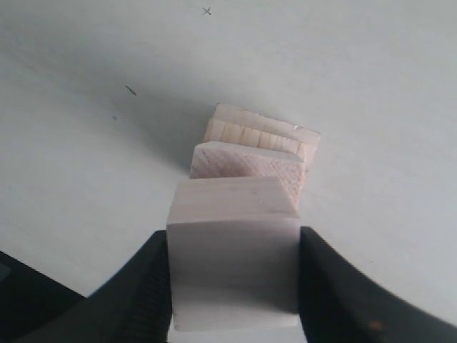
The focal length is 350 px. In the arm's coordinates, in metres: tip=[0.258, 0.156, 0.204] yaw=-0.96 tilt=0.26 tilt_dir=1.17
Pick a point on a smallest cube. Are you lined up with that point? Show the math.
Smallest cube: at (233, 250)
Spot straight below the gripper: (231, 256)
Gap right in the image ≈ 0.001 m
Gap up in the image ≈ 0.007 m
Image right, in the arm's axes = (cos(yaw), sin(yaw)) = (cos(-0.96), sin(-0.96)) = (0.574, -0.819)
Image up, in the arm's axes = (-sin(yaw), cos(yaw)) = (0.819, 0.574)
Move = gap right * image right + gap up * image up = 0.001 * (0.574, -0.819) + 0.007 * (0.819, 0.574) = (0.006, 0.003) m
Goal = tip + move = (0.258, 0.156) + (0.006, 0.003) = (0.264, 0.159) m
Length of the move = sqrt(0.006^2 + 0.003^2) = 0.007 m
Lined up (within 0.02 m)? 0.007 < 0.02, so yes
